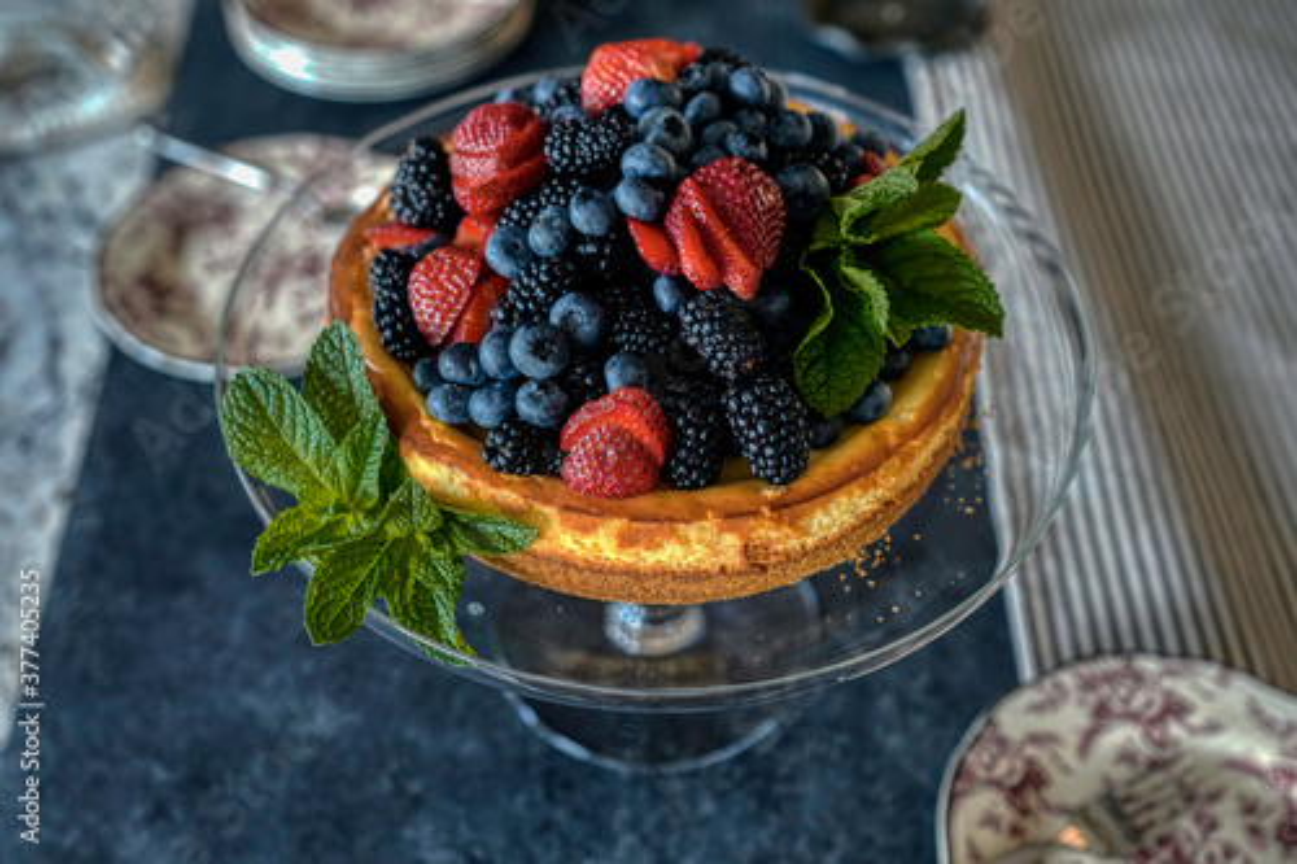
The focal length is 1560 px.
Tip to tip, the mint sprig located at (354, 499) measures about 11 cm.
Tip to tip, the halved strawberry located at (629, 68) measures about 4 cm.
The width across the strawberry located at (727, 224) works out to 4 cm.
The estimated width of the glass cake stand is 29 cm.
